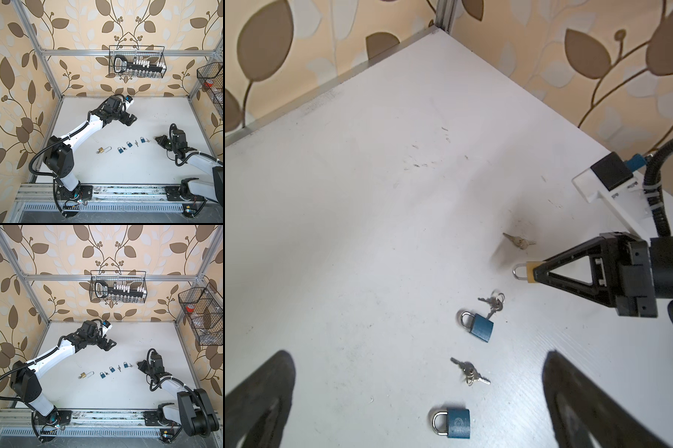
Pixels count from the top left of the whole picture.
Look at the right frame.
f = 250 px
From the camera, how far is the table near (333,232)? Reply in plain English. Estimated at 32.9 cm.
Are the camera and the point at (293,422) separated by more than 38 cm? No
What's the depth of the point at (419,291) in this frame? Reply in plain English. Around 32.8 cm.
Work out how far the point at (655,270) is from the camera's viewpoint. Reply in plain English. It's 25.1 cm away.
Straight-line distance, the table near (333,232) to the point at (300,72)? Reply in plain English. Looks like 28.6 cm.
